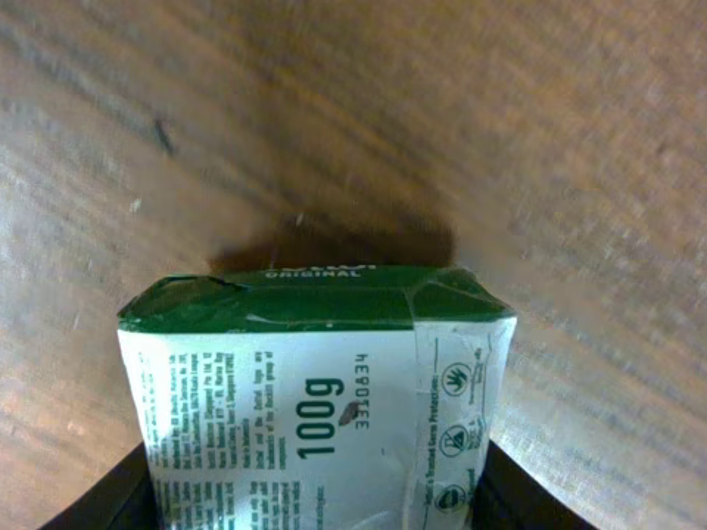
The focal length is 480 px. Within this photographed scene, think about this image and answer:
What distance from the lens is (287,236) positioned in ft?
0.28

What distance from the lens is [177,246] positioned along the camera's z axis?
86mm

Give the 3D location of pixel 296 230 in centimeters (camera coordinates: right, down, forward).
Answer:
(-1.0, -0.6, 8.7)

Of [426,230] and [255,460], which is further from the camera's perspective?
[426,230]

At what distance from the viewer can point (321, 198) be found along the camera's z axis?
85 mm

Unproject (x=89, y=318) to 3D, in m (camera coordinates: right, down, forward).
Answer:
(-0.051, 0.010, 0.089)

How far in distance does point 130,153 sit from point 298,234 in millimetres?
33

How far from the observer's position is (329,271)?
7.6 cm

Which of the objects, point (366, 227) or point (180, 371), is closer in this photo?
point (180, 371)

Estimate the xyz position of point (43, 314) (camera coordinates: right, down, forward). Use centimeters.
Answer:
(-6.0, 1.0, 8.8)

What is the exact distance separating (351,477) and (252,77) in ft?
0.21

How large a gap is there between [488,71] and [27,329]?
0.10 m

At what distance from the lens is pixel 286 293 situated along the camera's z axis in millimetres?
66

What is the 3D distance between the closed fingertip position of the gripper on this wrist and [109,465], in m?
0.05

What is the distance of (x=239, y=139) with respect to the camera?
0.08 m

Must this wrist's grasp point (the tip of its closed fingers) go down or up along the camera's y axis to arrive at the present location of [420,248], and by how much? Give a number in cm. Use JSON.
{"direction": "up", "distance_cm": 3.7}

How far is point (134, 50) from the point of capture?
0.08 meters

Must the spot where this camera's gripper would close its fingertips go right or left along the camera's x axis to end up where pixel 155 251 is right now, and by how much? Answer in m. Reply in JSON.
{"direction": "left", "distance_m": 0.029}

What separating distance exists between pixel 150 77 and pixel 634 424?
0.380 ft

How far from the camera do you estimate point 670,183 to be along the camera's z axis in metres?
0.09

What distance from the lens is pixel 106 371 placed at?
0.09 metres

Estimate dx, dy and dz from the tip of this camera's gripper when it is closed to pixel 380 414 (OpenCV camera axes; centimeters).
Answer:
(1.1, -1.5, -3.3)

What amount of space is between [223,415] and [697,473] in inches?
4.18

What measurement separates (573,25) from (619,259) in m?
0.04
